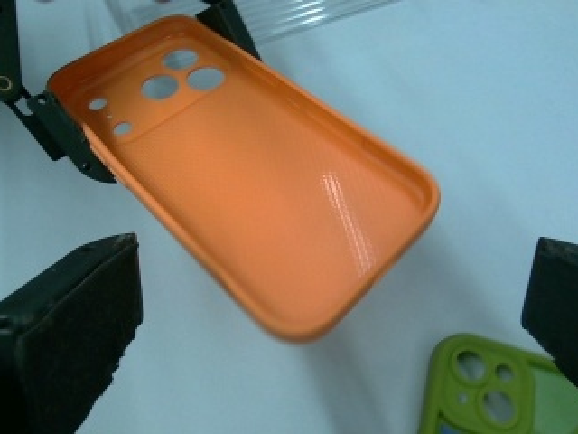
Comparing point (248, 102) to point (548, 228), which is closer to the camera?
point (248, 102)

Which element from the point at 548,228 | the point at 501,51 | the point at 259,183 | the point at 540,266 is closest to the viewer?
the point at 540,266

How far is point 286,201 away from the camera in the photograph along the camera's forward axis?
14.0 cm

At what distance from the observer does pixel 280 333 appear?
10.3cm

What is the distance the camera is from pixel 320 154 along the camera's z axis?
15.0 centimetres

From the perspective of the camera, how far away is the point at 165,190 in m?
0.14

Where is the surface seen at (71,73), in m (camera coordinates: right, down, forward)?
(-0.093, -0.062, 0.168)

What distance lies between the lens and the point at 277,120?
6.33 inches

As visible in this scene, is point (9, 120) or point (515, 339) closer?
point (515, 339)

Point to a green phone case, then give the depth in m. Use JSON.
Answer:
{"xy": [497, 387], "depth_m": 0.165}

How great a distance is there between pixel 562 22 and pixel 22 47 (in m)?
0.44

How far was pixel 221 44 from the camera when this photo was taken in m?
0.17

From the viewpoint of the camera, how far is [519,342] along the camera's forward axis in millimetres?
183

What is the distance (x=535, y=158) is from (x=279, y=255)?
191 mm

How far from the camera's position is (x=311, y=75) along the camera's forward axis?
11.36 inches

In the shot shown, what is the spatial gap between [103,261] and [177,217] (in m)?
0.07

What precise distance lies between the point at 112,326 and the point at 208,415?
0.420 feet

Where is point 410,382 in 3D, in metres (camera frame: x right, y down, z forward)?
(0.056, 0.076, 0.179)
